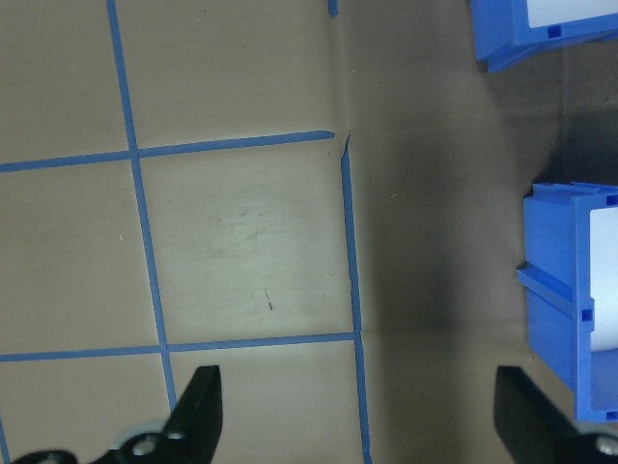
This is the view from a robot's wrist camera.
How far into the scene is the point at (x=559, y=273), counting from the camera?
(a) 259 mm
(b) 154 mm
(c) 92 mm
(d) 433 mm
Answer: d
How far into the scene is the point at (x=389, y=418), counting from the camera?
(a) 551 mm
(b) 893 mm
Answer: a
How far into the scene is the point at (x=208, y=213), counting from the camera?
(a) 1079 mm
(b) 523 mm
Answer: b
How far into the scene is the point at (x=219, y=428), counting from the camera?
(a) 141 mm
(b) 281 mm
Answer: a
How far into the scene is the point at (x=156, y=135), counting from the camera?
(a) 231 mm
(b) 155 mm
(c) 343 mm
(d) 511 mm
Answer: d
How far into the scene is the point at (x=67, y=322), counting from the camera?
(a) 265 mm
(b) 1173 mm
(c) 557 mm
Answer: c
